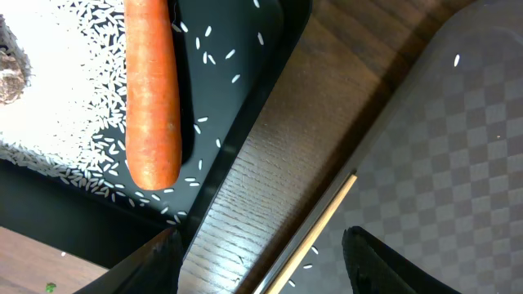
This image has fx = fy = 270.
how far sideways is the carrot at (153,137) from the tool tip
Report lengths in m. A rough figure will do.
left 0.06 meters
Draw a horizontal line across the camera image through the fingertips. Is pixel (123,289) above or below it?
below
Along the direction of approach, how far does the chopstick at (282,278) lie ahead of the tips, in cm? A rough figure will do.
approx. 6 centimeters
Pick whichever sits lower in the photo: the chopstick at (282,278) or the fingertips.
the chopstick at (282,278)
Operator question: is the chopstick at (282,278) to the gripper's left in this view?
no
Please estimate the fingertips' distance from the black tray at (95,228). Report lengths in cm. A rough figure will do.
approx. 12 centimeters
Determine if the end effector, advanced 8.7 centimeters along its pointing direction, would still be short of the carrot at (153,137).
no
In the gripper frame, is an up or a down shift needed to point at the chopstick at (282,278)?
down
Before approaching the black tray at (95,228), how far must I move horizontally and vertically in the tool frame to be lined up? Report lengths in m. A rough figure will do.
left 0.10 meters / down 0.04 meters
